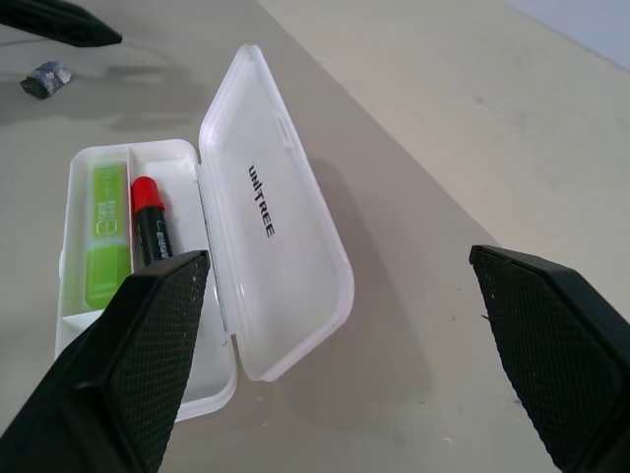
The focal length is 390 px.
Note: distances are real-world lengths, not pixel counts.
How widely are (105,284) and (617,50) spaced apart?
64.1 centimetres

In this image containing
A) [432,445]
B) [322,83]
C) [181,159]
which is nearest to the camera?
[432,445]

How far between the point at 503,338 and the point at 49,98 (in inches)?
14.91

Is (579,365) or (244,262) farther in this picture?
(244,262)

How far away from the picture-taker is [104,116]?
1.036 ft

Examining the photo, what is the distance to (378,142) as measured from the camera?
343mm

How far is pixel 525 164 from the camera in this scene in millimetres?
348

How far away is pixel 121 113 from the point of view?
0.321 m

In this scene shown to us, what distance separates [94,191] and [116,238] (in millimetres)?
45

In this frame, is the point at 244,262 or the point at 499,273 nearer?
the point at 499,273

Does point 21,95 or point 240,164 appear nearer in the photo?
point 240,164

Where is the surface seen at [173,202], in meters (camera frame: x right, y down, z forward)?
(-0.095, -0.023, 0.270)

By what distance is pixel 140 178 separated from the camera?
0.263 meters

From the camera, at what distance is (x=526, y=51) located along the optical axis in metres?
0.492

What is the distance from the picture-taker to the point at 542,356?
7.2 centimetres

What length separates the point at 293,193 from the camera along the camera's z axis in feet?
0.597

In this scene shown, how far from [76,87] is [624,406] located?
405mm

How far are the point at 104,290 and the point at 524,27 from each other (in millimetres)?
618

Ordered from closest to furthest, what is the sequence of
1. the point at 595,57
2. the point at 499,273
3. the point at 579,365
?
the point at 579,365, the point at 499,273, the point at 595,57

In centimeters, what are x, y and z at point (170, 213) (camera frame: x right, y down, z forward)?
(-9.5, -1.6, 26.4)

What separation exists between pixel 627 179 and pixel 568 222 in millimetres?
101

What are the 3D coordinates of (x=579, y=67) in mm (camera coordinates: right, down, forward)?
(340, -212, 481)

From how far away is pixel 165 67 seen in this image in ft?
1.204
